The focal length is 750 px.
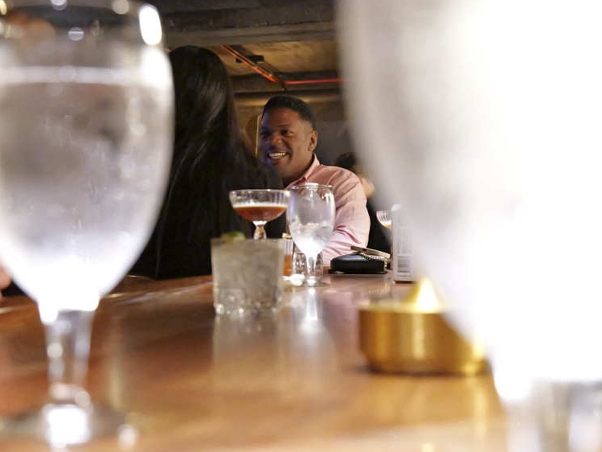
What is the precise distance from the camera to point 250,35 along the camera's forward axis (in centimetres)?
687

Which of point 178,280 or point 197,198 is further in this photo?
point 197,198

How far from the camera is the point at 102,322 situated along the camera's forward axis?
655 millimetres

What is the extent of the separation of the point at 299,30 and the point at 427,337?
21.5 feet

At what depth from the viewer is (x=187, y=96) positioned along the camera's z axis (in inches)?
94.2

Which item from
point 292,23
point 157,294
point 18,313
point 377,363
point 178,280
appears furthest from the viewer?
point 292,23

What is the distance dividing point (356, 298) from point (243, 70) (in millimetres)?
9250

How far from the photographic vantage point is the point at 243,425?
0.27 m

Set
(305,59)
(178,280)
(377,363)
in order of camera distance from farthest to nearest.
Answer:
(305,59) → (178,280) → (377,363)

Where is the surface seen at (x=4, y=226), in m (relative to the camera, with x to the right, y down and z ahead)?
(-0.11, 0.00, 0.26)

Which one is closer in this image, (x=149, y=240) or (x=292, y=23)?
(x=149, y=240)

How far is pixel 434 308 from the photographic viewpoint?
38 cm

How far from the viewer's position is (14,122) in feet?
0.84

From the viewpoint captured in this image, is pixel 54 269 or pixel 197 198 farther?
pixel 197 198

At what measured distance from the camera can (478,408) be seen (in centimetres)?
30

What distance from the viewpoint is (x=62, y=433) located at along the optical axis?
252 millimetres

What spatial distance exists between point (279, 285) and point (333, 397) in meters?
0.51

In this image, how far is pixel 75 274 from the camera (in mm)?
268

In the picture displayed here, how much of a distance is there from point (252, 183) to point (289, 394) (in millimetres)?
2033

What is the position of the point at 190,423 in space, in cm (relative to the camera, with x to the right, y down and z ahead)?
(-4, 7, 28)

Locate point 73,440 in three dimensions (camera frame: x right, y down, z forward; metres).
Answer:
(-0.08, 0.07, 0.25)

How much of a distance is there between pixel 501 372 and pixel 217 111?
88.9 inches
